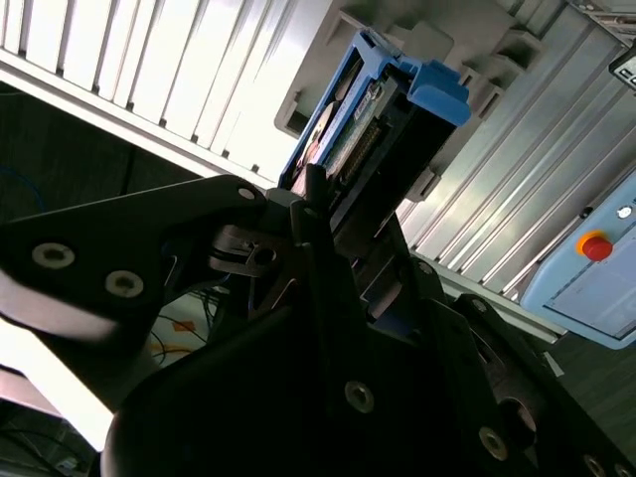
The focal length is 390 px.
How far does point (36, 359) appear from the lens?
6.9cm

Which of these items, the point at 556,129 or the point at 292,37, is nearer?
the point at 292,37

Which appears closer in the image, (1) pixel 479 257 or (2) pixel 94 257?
(2) pixel 94 257

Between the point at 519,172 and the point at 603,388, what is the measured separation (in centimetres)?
209.9

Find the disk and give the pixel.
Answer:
[374,110]

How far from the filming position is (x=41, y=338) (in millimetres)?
67

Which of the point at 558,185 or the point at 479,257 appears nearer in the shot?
the point at 558,185

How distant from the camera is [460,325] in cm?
9.8

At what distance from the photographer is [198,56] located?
42.3cm

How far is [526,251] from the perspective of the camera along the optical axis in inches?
21.26

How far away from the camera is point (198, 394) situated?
63 millimetres

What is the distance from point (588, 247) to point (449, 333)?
476mm

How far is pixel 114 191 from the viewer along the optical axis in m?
1.40

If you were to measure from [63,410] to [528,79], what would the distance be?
0.49m

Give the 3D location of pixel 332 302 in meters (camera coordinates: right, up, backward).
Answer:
(0.003, -0.015, -0.086)

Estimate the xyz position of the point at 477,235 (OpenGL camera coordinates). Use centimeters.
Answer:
(21.6, 0.2, -52.8)

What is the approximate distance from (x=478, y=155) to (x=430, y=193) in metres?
0.07

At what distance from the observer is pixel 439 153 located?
0.46 meters
